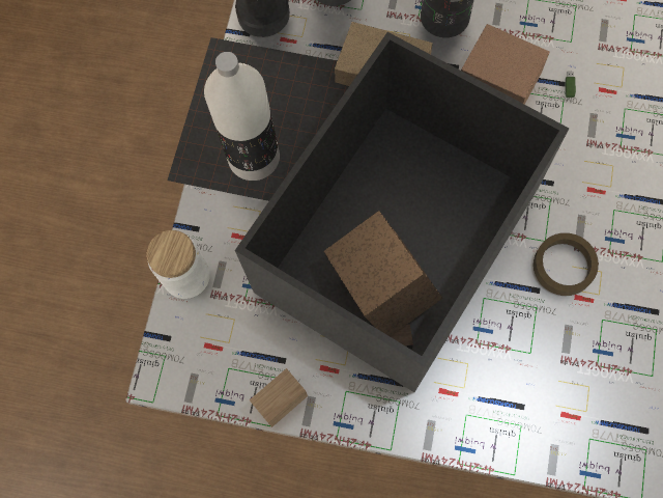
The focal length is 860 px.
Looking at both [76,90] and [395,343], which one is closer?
[395,343]

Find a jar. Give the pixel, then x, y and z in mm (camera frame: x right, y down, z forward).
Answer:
(178, 264), at (-225, 22, 1272)

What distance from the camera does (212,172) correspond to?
4.770ft

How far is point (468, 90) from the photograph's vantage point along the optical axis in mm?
1267

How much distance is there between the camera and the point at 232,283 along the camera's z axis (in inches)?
54.85

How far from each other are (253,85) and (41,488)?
1.31m

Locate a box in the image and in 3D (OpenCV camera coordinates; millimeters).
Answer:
[382, 275], at (74, 38, 1250)

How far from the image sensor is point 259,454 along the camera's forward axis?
2080 mm

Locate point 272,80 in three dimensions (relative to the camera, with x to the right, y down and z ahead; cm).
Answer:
(-10.2, -29.4, 150.4)

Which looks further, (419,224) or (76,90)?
(76,90)

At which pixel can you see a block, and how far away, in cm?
(279, 397), 127.7 cm

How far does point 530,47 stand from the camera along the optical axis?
142.9cm

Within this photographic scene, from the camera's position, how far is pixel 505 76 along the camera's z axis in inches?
55.67

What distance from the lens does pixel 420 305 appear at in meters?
1.28

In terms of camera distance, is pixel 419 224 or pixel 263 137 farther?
pixel 419 224

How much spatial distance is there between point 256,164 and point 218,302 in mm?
230

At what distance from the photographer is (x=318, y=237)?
140.9cm

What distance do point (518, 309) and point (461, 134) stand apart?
0.971ft

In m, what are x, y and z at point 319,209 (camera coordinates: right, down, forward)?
(-0.020, -0.066, 1.424)

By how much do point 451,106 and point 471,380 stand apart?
16.71 inches
